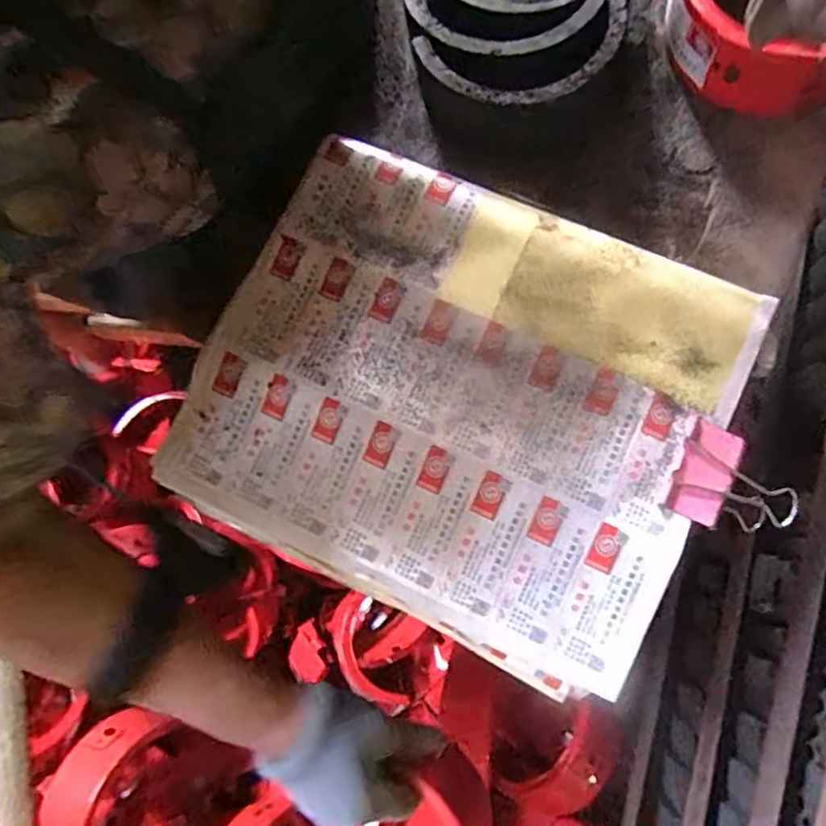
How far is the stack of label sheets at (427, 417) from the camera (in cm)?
34.7
